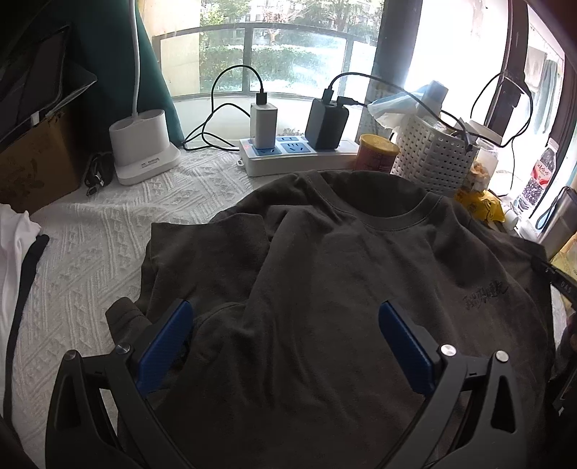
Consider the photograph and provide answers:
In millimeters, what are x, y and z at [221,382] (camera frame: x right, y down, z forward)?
(-32, 71, 91)

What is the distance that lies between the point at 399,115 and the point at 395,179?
0.322 feet

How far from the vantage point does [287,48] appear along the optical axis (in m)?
1.227

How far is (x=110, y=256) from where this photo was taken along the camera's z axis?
0.550ft

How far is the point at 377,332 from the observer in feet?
0.487

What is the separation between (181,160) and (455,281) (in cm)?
38.5

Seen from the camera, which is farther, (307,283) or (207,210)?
(207,210)

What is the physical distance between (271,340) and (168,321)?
0.056m

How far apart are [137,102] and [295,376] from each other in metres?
0.385

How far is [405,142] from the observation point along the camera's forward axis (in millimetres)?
259

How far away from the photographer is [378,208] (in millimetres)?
235

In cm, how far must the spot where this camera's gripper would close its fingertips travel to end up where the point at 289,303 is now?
1.1

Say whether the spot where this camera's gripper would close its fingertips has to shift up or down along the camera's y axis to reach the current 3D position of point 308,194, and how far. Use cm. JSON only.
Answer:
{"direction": "up", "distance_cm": 8.3}

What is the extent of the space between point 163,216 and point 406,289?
24.8cm

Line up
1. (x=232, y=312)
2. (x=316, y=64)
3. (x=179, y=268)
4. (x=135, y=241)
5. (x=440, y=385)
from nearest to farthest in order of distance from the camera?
(x=440, y=385) → (x=232, y=312) → (x=179, y=268) → (x=135, y=241) → (x=316, y=64)

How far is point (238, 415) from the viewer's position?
8.7 cm

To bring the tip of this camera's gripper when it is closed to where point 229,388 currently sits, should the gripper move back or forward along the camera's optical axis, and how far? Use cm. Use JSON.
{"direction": "back", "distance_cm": 4.0}

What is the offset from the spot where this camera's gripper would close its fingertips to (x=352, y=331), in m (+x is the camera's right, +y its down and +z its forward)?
(0.049, 0.033, 0.018)

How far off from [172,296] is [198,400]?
0.080 m

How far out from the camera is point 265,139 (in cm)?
26.8

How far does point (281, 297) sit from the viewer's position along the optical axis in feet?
0.427

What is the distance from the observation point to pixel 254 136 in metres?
0.271

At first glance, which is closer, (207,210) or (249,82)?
(207,210)

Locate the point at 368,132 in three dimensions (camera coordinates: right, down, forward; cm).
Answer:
(16.8, -21.8, 39.4)

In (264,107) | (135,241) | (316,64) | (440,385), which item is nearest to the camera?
(440,385)

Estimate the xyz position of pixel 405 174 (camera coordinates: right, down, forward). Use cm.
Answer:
(16.7, -9.1, 27.0)

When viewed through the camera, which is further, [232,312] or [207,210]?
[207,210]
